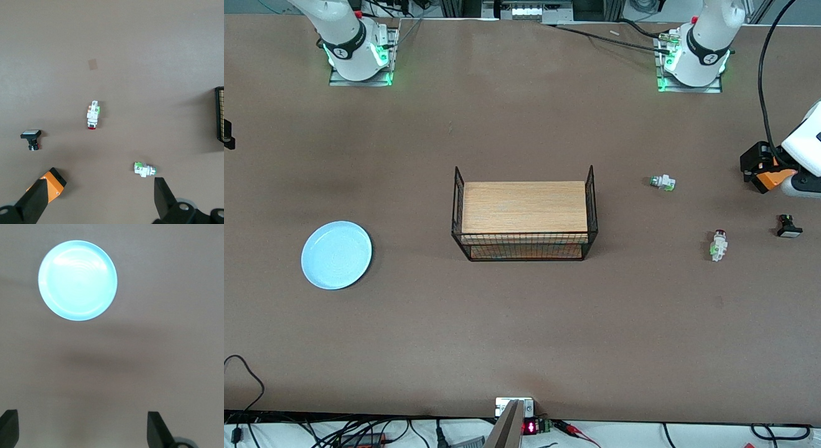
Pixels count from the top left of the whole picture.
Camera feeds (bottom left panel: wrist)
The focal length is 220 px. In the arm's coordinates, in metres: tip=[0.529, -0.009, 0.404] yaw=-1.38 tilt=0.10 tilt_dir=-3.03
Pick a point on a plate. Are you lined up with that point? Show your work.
Plate: at (77, 279)
Going straight down, the gripper lands at: (94, 326)
Offset right in the image ≈ -0.039 m
Offset up in the image ≈ 0.115 m
Image right, in the arm's axes = (cos(yaw), sin(yaw)) = (cos(-1.38), sin(-1.38)) = (0.190, -0.982)
Image up, in the arm's axes = (-sin(yaw), cos(yaw)) = (0.982, 0.190)
Move = offset right × image right + offset up × image up = -0.039 × (0.190, -0.982) + 0.115 × (0.982, 0.190) = (0.106, 0.060) m
Goal = tip + move = (0.529, -0.009) + (0.106, 0.060) = (0.635, 0.051) m
Length of the move = √(0.106² + 0.060²) = 0.122 m
Lined up (within 0.02 m)? 0.122 ≥ 0.02, so no
